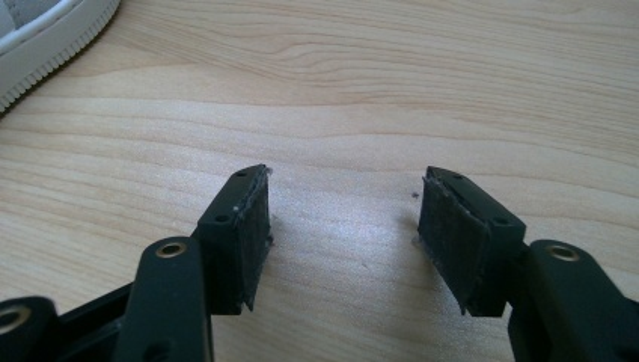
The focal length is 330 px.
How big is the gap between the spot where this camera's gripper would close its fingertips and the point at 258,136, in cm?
4.3

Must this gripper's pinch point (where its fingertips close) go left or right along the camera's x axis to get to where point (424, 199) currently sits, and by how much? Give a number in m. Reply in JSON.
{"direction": "right", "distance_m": 0.021}

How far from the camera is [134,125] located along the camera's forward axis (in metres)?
0.13

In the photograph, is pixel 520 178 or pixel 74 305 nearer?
pixel 74 305

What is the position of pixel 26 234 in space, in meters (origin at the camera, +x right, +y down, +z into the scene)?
(-0.096, 0.018, 0.107)

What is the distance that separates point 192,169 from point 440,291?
0.307 feet

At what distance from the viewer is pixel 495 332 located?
94mm

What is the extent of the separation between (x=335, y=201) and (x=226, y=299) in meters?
0.05

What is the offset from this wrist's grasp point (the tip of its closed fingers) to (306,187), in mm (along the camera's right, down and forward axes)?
(-13, -4, 4)

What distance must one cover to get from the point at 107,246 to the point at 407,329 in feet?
0.32

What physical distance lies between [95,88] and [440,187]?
144 mm

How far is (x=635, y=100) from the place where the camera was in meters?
0.14

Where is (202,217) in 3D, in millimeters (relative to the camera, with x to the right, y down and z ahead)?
(-24, 8, 68)

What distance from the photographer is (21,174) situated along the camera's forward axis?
4.63 inches

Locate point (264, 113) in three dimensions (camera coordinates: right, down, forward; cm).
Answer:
(-2.2, -2.7, 13.3)

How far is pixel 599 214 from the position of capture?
0.11 metres

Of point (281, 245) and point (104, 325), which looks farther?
point (281, 245)

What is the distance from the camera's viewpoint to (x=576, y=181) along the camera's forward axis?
119 millimetres

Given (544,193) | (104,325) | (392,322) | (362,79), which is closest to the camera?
(104,325)

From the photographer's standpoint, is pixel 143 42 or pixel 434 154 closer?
pixel 434 154

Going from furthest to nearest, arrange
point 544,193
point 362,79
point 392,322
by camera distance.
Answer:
point 362,79
point 544,193
point 392,322

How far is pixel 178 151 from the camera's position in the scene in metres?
0.12

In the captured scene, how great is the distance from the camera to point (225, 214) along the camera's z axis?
0.224 feet

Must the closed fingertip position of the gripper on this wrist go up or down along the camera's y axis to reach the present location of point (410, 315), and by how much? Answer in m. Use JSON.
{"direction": "down", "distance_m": 0.033}

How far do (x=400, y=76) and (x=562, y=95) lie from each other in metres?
0.07

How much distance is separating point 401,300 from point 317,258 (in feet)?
0.09

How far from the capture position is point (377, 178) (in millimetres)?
118
